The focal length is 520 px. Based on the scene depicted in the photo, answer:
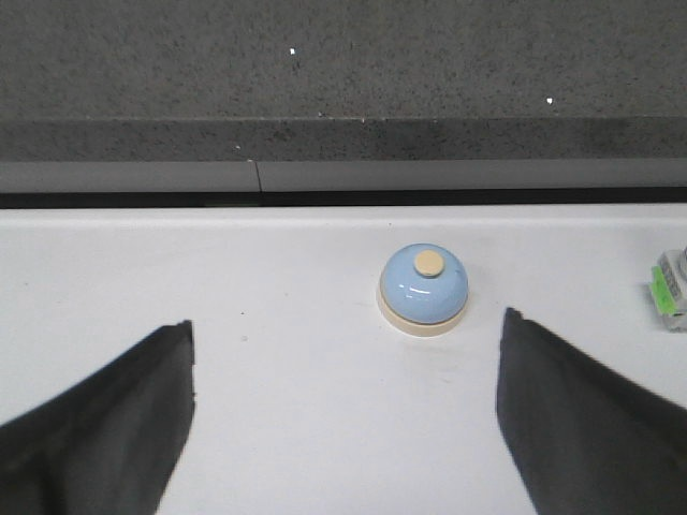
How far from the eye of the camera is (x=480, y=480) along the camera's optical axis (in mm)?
304

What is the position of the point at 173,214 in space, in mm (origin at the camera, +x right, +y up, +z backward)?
(-139, 16, -429)

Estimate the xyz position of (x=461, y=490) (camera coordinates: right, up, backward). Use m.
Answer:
(0.066, -0.146, -0.300)

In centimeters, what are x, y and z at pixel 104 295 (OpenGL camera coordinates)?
(-17.2, -4.4, -38.0)

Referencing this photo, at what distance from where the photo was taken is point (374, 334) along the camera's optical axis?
1.188 ft

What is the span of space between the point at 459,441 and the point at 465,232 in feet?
0.534

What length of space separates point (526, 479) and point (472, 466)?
0.236 metres

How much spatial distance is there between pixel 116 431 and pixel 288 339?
284 millimetres

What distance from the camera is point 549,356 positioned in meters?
0.093

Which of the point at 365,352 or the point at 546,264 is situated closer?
the point at 365,352

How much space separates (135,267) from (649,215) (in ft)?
1.323

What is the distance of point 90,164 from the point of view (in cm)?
40.3

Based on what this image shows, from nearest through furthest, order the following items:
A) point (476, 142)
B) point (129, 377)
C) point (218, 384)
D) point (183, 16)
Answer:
1. point (129, 377)
2. point (218, 384)
3. point (476, 142)
4. point (183, 16)

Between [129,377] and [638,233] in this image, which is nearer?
[129,377]

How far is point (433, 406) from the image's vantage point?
33.0 cm

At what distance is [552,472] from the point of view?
88mm

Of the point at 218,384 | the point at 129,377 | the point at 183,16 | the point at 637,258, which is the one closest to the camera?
the point at 129,377

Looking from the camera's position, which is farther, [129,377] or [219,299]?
[219,299]

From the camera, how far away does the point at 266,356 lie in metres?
0.351

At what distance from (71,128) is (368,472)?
292 mm

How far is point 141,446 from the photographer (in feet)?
0.277

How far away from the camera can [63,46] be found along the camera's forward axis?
1.334 feet

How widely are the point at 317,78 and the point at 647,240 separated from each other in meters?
0.281
